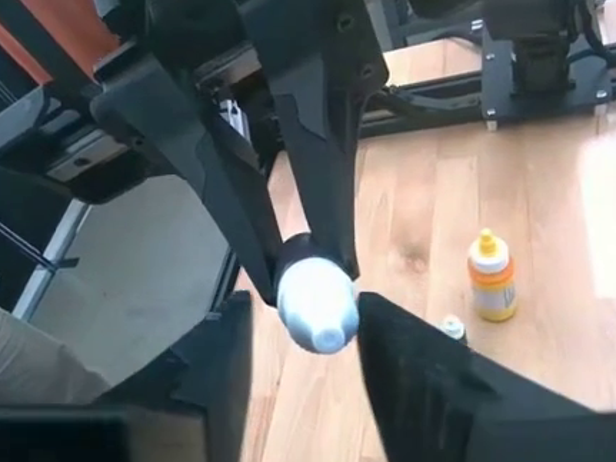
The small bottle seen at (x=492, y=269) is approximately 3.3 centimeters in width.
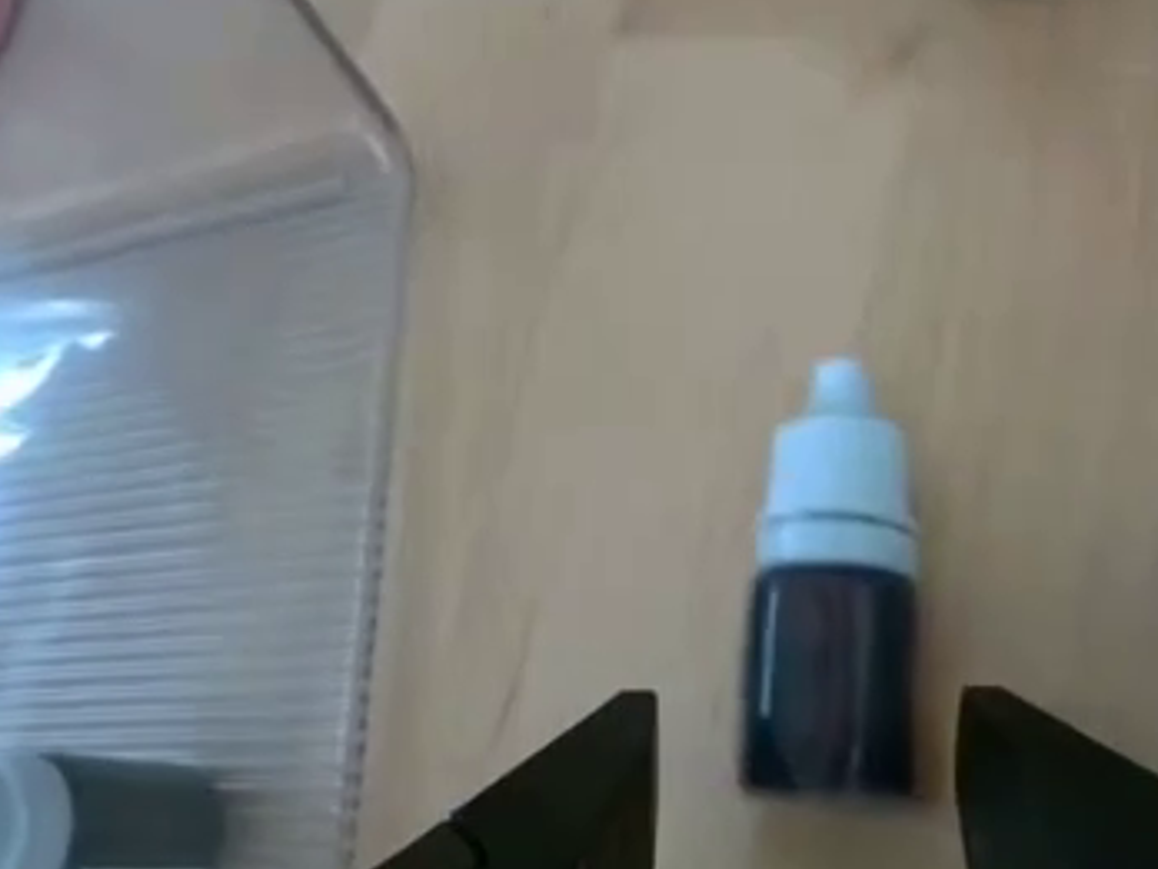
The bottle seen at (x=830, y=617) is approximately 1.6 centimeters in width.
